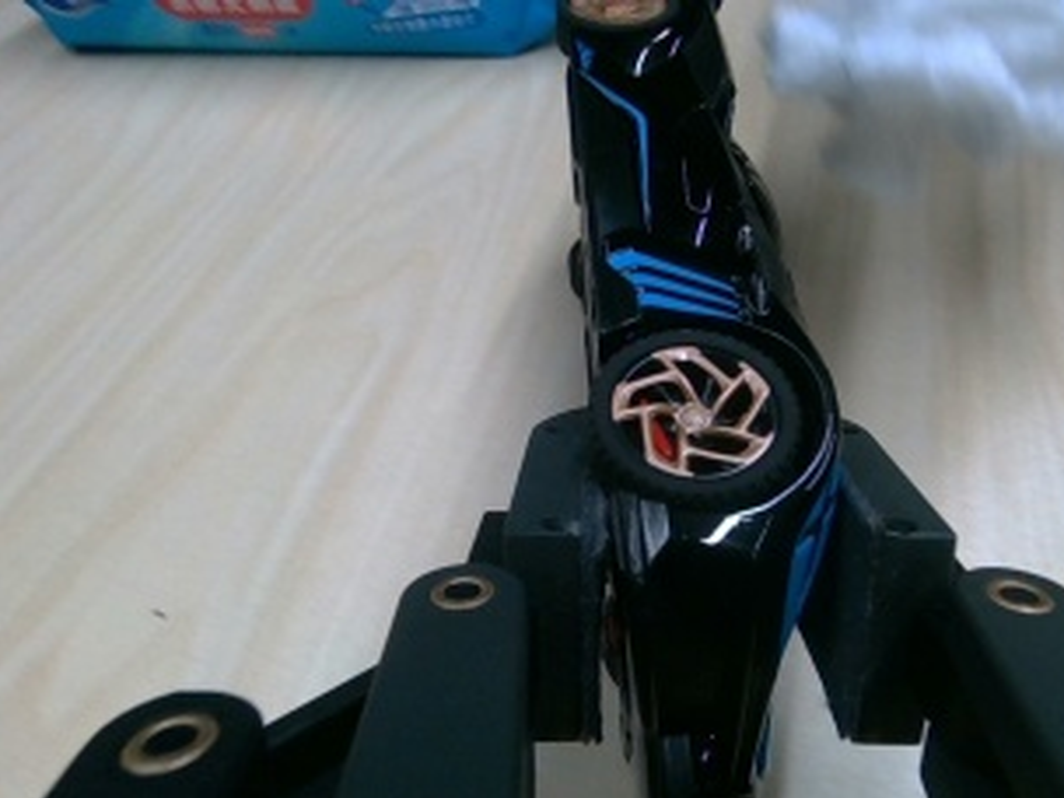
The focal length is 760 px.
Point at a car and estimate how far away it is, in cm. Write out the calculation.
Location: (733, 351)
Edge pixels: (590, 420), (834, 397)
Apparent size = sqrt((834 - 590)^2 + (420 - 397)^2) = 245 px
Real size: about 2.7 cm
Depth = focal length * real size / apparent size = 760 * 2.7 / 245 = 8.4 cm
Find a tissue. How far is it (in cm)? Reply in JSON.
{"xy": [1051, 78], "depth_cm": 11.5}
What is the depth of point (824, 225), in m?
0.194
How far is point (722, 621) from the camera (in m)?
0.076
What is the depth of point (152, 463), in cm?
16.4
